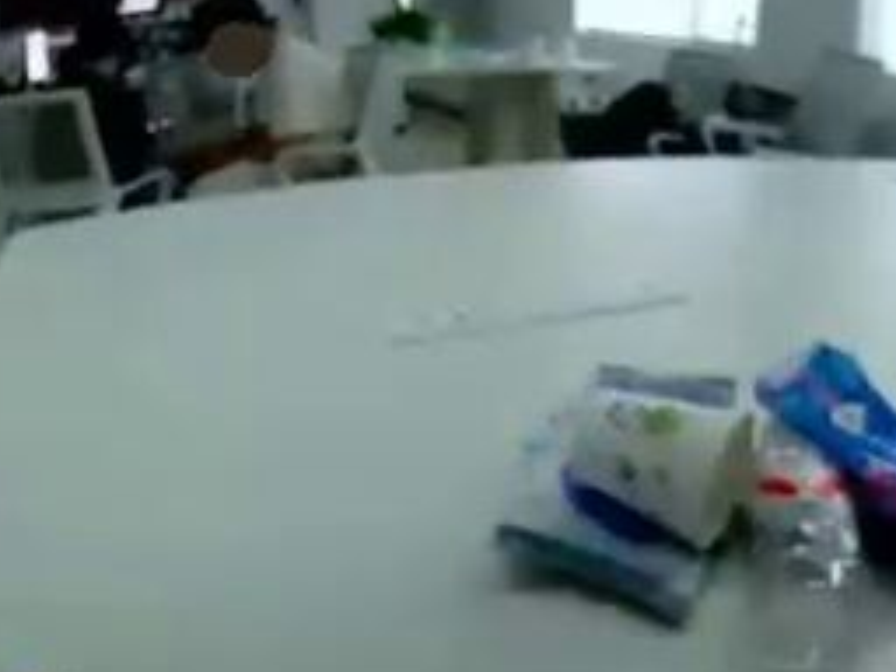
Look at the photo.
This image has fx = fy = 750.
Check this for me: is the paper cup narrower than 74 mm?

Yes

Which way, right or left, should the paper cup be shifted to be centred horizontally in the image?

Left

